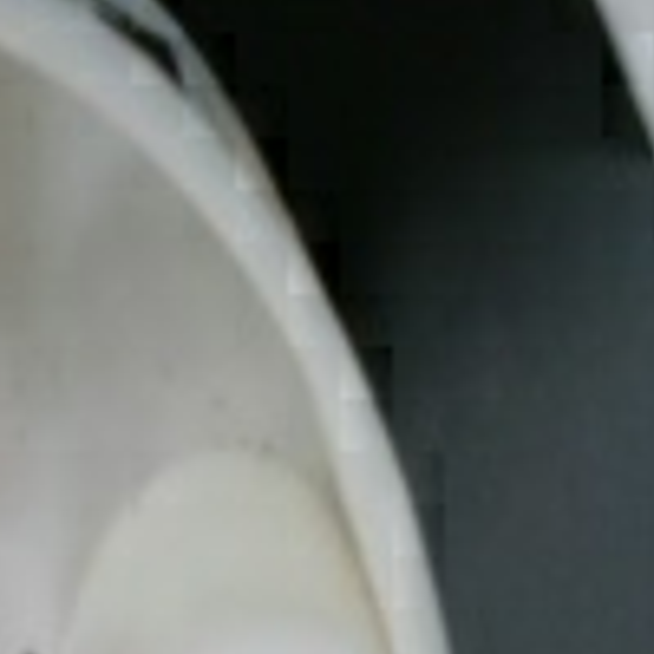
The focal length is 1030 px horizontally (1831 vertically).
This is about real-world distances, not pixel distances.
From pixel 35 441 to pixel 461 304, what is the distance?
1.82 inches

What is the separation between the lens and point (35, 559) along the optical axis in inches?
3.52

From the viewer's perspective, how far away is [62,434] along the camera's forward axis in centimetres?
8.8

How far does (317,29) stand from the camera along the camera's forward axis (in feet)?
0.337

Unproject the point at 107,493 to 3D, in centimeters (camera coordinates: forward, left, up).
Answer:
(8.9, 1.9, -0.8)

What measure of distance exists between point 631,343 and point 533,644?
22 mm

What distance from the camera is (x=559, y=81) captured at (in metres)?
0.109

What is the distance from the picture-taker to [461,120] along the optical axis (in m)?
0.108

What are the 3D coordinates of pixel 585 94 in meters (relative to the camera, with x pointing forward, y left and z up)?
(0.110, -0.026, 0.014)

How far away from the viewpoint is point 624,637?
12.2 centimetres

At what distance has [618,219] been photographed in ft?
0.371

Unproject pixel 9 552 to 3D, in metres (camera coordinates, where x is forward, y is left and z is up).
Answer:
(0.089, 0.028, -0.011)

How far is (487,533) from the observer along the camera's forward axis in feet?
0.382

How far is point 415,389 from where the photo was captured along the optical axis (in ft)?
0.366
